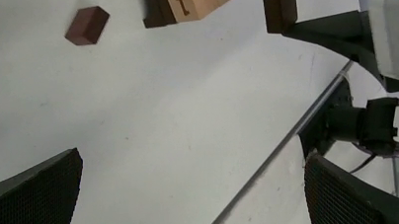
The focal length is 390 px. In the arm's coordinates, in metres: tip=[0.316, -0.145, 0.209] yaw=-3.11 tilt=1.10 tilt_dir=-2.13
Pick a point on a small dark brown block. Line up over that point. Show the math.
Small dark brown block: pixel (87, 24)
Where the gripper would land: (1, 124)
Offset right in the image ≈ 0.055 m
Offset up in the image ≈ 0.077 m
Image right, in the arm's axes = (cos(yaw), sin(yaw)) = (cos(-3.11), sin(-3.11)) = (-1.000, -0.032)
Image up, in the arm's axes = (-sin(yaw), cos(yaw)) = (0.032, -1.000)
Move = offset right × image right + offset up × image up = 0.055 × (-1.000, -0.032) + 0.077 × (0.032, -1.000) = (-0.053, -0.079) m
Goal = tip + move = (0.316, -0.145) + (-0.053, -0.079) = (0.263, -0.224) m
Length of the move = √((-0.053)² + (-0.079)²) = 0.095 m
Lined up already (within 0.02 m)? 0.095 ≥ 0.02, so no
